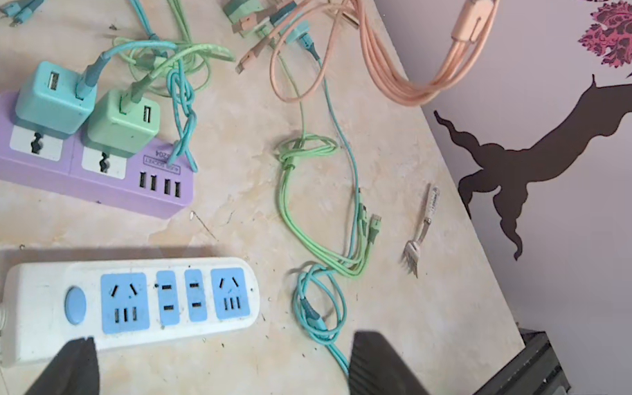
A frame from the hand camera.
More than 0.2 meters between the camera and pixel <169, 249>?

Yes

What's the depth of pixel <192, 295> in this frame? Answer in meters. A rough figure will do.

Close to 0.35 meters.

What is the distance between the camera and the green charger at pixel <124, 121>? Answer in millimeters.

The green charger at pixel <124, 121> sits about 287 millimeters away.

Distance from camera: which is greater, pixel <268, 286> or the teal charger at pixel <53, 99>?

Farther: pixel <268, 286>

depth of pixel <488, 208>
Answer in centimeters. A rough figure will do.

About 87 centimeters.

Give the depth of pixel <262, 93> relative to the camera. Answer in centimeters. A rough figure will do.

The camera is 53 centimeters from pixel <262, 93>.

